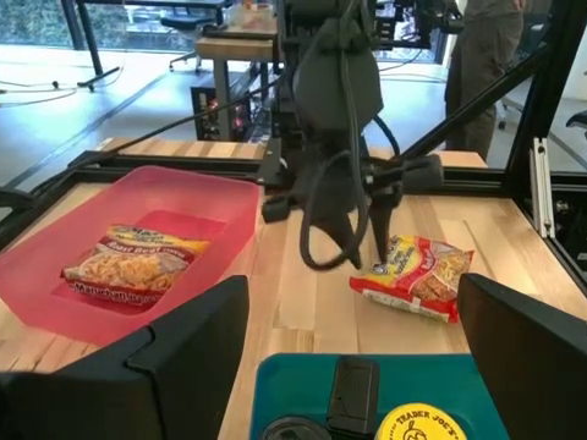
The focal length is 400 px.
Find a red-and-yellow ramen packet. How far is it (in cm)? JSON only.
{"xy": [412, 282], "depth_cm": 41.7}
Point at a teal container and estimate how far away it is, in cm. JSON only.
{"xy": [434, 379], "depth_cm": 31.5}
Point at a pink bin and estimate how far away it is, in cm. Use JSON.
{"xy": [184, 203], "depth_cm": 57.4}
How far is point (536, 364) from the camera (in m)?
0.075
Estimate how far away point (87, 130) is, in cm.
299.1
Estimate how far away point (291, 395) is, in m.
0.313
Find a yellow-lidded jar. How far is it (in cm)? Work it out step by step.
Pixel: (415, 422)
Endpoints: (383, 421), (454, 421)
Size in the image = 454 - 383 = 71 px
Physical size: about 3.9 cm
Distance = focal length * physical size / size in the image = 400 * 3.9 / 71 = 22.0 cm
